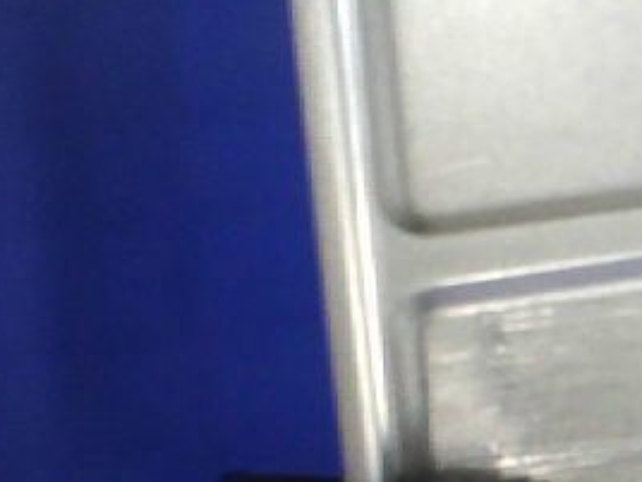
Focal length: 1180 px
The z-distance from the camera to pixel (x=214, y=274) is 0.297 m.
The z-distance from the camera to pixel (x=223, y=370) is 0.290 m.
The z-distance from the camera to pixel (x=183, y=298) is 0.294 m.
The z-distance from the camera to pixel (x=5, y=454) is 0.281 m.
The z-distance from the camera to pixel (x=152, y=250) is 0.298 m.
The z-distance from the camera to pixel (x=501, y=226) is 0.119 m.
